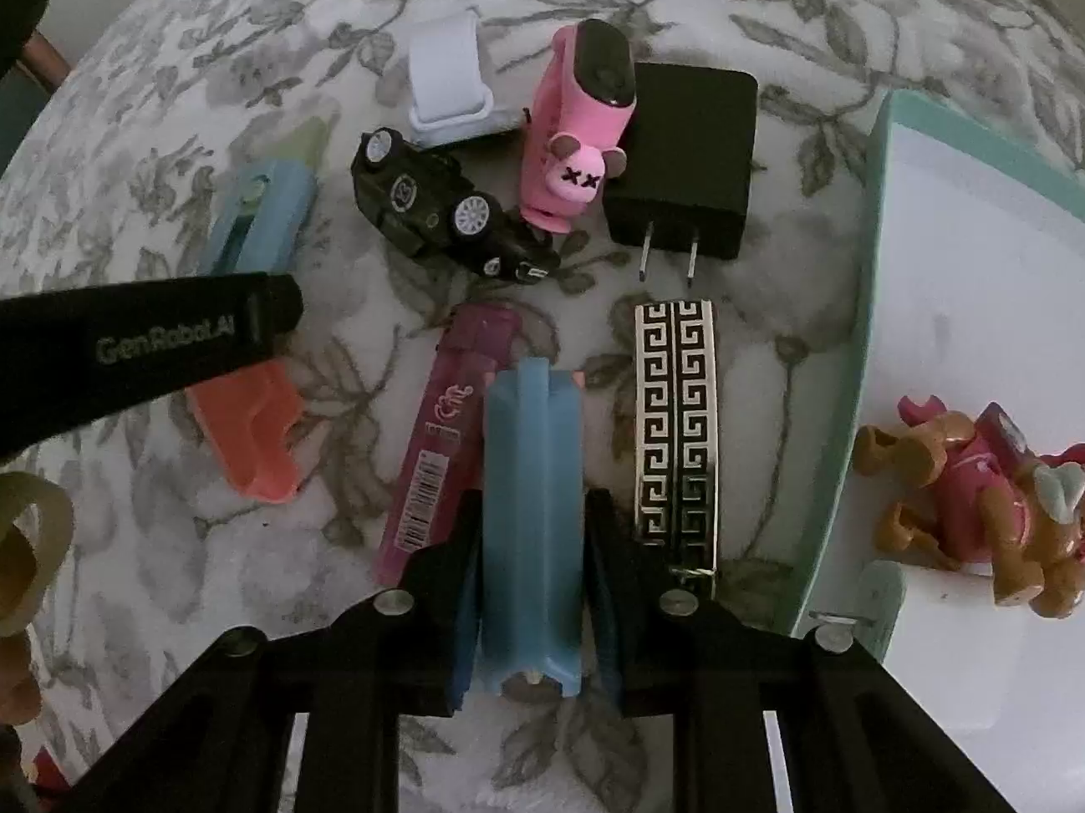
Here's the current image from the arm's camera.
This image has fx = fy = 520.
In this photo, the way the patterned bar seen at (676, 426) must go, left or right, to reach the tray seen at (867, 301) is right.
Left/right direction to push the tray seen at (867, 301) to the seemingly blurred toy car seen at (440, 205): left.
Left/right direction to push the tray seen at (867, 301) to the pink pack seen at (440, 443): left.
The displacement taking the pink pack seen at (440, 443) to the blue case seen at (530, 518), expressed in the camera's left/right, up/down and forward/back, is 23 mm right, 10 mm down and 33 mm back.
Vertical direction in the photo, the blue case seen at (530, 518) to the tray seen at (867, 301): up.
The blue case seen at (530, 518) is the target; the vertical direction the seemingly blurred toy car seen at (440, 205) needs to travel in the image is down.
